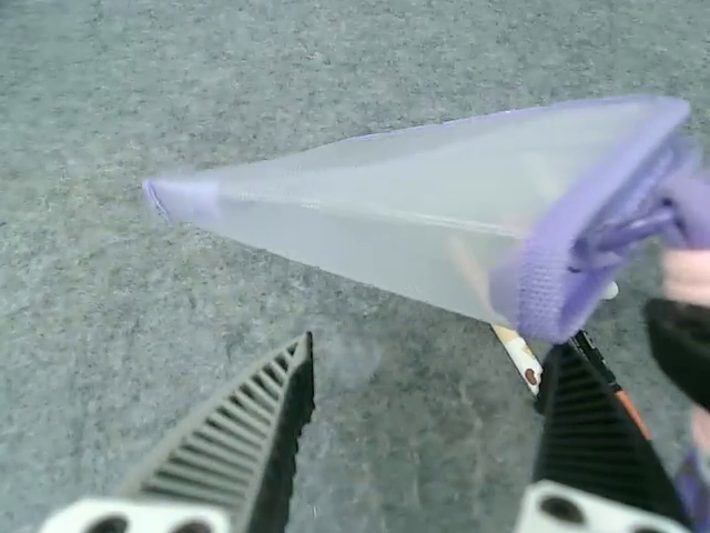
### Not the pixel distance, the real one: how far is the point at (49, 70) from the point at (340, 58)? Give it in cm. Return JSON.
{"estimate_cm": 20.4}

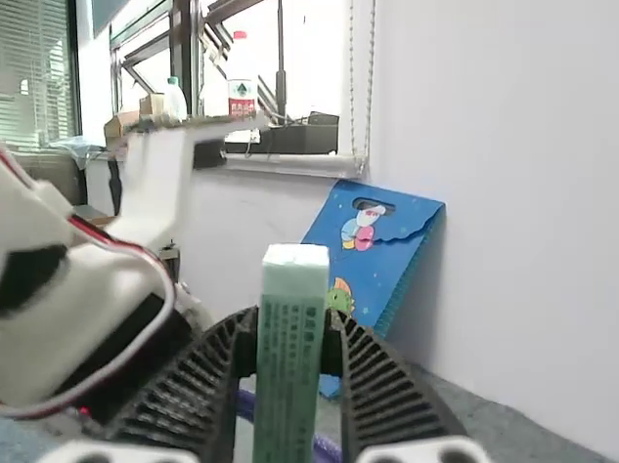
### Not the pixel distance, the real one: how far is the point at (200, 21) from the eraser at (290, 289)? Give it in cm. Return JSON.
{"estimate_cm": 127.7}

